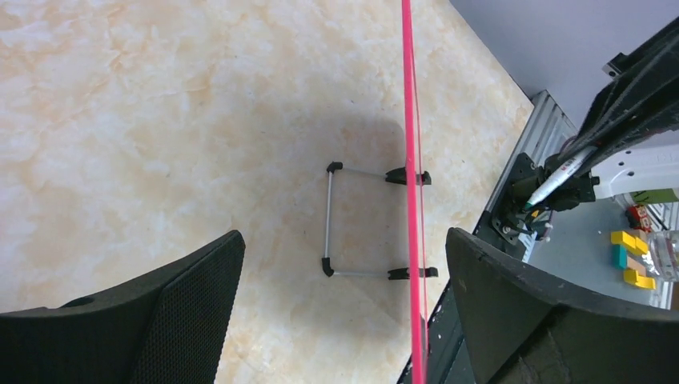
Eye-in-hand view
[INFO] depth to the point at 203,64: 444 mm
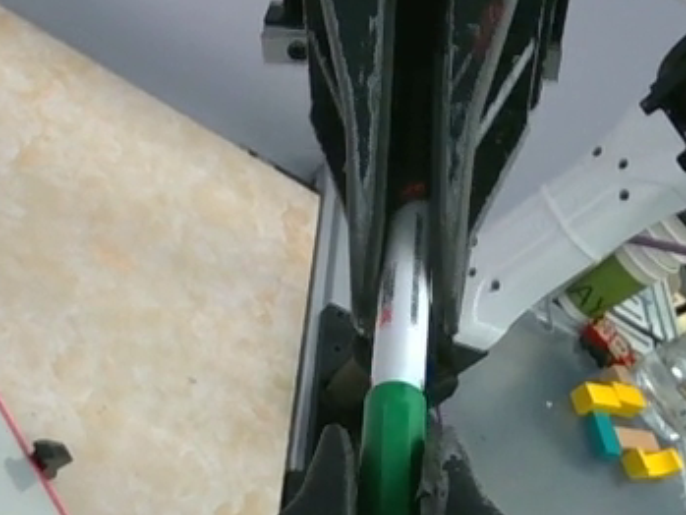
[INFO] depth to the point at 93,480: 532 mm
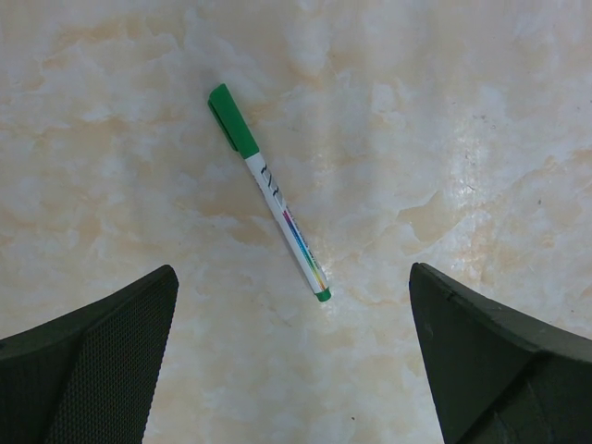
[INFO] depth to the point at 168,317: 135 mm
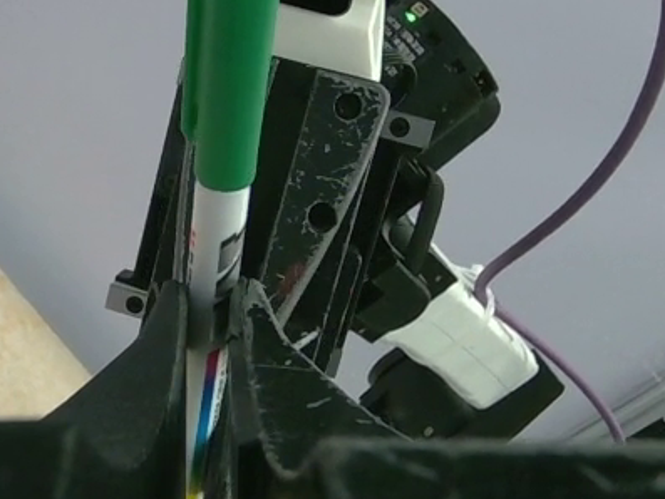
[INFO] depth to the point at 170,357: 100 mm
